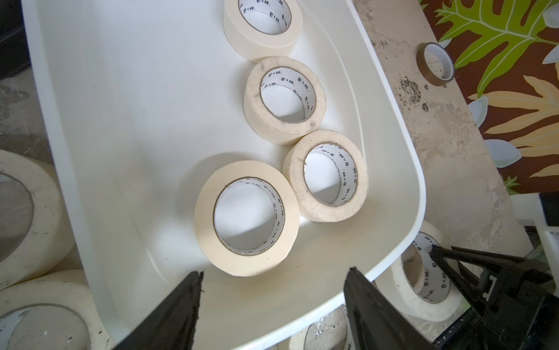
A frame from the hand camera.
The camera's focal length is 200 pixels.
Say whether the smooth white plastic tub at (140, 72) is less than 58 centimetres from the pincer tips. Yes.
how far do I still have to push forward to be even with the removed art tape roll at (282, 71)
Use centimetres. 25 centimetres.
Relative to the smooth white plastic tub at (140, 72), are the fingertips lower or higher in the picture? Lower.
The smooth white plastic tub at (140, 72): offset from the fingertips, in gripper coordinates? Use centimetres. Left: 17 centimetres, up: 8 centimetres, forward: 21 centimetres.
